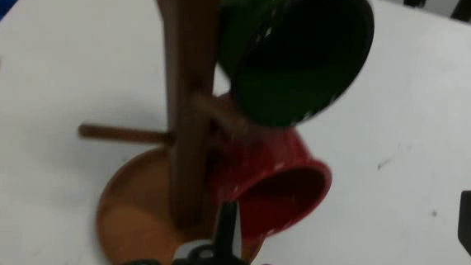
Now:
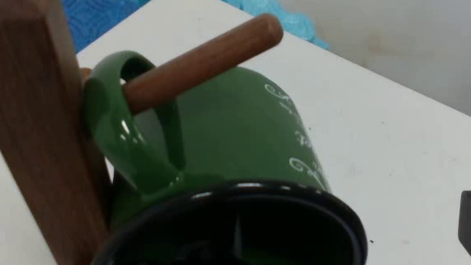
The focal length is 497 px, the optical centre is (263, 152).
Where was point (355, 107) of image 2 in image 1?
hidden
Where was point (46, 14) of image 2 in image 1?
out of view
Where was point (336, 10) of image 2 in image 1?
out of view
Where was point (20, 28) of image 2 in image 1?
out of view
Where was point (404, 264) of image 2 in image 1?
[348, 112]
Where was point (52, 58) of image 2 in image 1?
out of view
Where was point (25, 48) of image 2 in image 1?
out of view
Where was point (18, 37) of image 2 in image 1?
out of view
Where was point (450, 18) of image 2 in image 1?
out of view
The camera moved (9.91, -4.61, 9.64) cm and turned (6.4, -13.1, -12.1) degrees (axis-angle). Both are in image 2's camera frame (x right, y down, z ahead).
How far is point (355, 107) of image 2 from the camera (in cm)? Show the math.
In image 1: hidden, so can't triangulate
Estimated depth ~ 54.5 cm
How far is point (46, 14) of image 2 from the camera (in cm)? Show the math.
In image 1: out of view, so can't triangulate
Estimated depth ~ 11.2 cm
